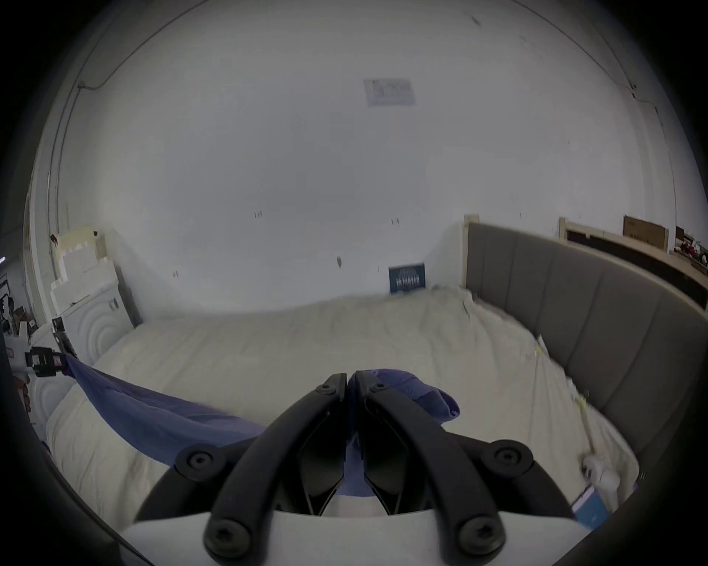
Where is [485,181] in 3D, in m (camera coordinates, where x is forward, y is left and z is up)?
(0.831, -0.648, 0.507)

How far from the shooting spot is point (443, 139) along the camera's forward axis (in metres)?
0.765

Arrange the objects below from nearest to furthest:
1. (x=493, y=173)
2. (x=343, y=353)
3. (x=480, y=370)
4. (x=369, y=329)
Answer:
1. (x=480, y=370)
2. (x=343, y=353)
3. (x=369, y=329)
4. (x=493, y=173)

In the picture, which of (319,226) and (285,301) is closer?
(319,226)

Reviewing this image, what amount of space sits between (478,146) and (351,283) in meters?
0.941

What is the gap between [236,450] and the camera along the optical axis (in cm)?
4.9

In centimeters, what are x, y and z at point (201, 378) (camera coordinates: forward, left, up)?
(50.3, 48.3, -29.9)

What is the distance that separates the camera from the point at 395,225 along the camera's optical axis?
0.907 m

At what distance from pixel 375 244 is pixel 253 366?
69.6 centimetres

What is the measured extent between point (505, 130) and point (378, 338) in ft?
4.031

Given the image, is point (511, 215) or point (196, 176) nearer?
point (196, 176)

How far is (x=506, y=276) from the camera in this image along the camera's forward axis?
0.572m

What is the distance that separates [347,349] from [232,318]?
2.212ft

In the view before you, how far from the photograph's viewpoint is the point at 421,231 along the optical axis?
91.7 centimetres

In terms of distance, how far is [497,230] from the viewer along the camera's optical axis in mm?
608

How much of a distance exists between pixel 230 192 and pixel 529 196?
5.174 ft

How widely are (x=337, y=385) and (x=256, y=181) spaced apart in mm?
985

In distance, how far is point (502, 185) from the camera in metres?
0.833

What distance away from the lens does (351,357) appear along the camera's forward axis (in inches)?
22.15

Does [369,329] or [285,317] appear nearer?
[369,329]

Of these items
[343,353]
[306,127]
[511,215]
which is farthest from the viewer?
[511,215]

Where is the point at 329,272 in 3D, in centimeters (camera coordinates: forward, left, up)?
(97.1, 11.6, 5.4)

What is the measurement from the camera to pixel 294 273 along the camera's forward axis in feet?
3.169
